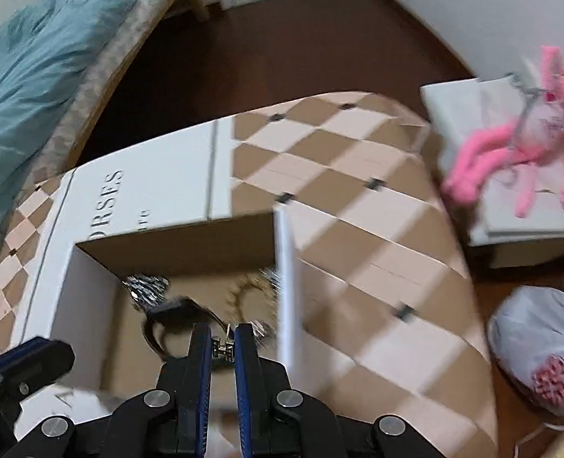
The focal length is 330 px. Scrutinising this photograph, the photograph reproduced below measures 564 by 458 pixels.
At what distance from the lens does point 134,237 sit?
9.16 inches

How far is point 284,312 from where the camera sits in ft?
0.564

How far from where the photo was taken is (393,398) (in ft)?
0.639

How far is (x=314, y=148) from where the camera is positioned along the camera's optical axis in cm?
33.4

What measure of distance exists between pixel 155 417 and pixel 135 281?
233 millimetres

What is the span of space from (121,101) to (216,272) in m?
1.518

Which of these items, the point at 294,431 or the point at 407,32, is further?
the point at 407,32

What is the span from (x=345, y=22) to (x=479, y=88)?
1.040 m

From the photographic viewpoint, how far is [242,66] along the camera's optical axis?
1.334 meters

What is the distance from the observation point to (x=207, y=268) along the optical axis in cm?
27.1

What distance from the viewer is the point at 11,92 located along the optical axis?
17.68 inches

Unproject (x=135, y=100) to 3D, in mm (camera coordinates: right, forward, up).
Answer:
(-670, 1383, 625)

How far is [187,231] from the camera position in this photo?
228 millimetres

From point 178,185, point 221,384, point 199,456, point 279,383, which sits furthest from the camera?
point 178,185

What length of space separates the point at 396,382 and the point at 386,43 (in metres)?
1.441

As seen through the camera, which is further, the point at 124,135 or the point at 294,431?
the point at 124,135

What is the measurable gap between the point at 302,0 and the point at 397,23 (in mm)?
684

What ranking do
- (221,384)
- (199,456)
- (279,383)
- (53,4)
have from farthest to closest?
(53,4), (221,384), (279,383), (199,456)

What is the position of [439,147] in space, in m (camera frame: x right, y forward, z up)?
(0.227, 0.425, 0.115)

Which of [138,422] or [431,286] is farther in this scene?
[431,286]

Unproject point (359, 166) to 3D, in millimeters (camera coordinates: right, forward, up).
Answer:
(75, 308, 59)

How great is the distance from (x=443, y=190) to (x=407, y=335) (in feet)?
1.402

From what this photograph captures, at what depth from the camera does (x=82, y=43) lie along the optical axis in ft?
1.979
